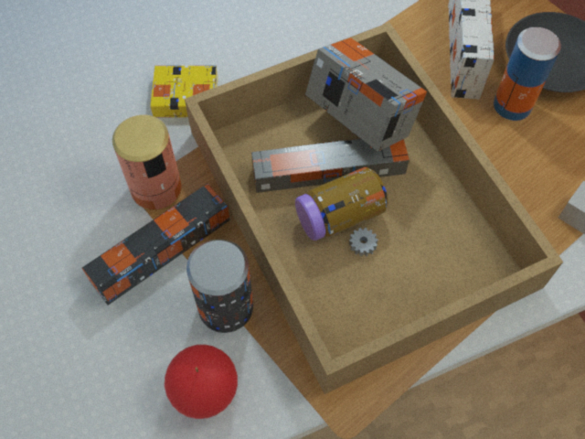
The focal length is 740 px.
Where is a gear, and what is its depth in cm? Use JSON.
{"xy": [360, 246], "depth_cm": 91.2}
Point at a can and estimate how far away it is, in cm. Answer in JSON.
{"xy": [147, 161], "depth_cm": 85.1}
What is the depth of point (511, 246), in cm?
90.9
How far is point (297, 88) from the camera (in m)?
1.014
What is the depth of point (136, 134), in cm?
86.0
